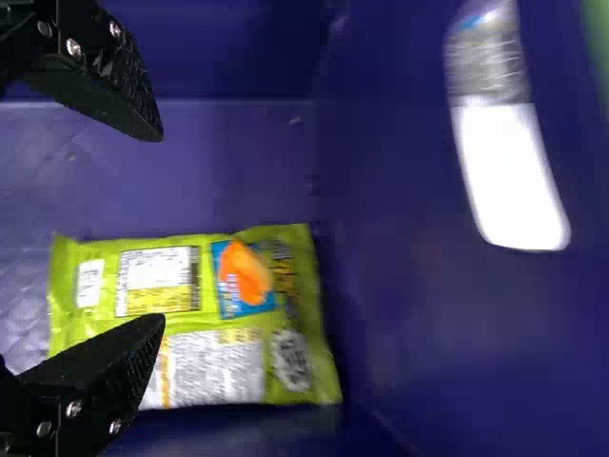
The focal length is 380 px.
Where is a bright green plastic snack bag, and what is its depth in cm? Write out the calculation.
Position in the image: (238, 297)
Edges: (190, 235), (196, 404)
Span in pixels = sqrt((196 - 190)^2 + (404 - 235)^2) = 169 px
Physical span: about 13.7 cm
Distance from the camera = focal length * physical span / span in pixels = 380 * 13.7 / 169 = 30.8 cm
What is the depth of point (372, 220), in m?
0.262
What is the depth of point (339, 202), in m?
0.323
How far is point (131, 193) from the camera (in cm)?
36.7
